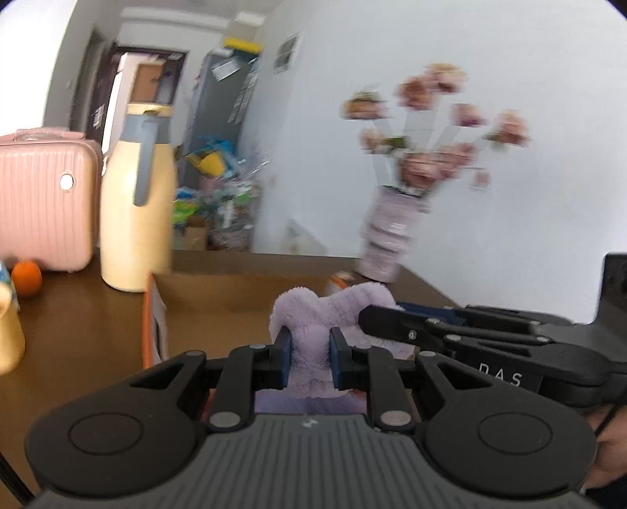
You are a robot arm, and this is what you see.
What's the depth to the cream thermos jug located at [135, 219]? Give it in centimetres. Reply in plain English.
In camera coordinates, the cream thermos jug located at [135, 219] has a depth of 39.3 centimetres.
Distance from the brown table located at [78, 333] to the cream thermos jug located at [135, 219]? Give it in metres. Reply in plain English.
The estimated distance from the brown table located at [78, 333] to the cream thermos jug located at [135, 219] is 0.195 metres.
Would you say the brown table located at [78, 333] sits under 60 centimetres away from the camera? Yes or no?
yes
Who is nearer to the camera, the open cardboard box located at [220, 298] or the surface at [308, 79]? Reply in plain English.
Weighing the open cardboard box located at [220, 298] against the surface at [308, 79] for camera distance, the nearer is the open cardboard box located at [220, 298].
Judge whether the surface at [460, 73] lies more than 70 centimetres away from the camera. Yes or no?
no
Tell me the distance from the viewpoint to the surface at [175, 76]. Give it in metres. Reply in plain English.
The camera is separated from the surface at [175, 76] by 3.428 metres.
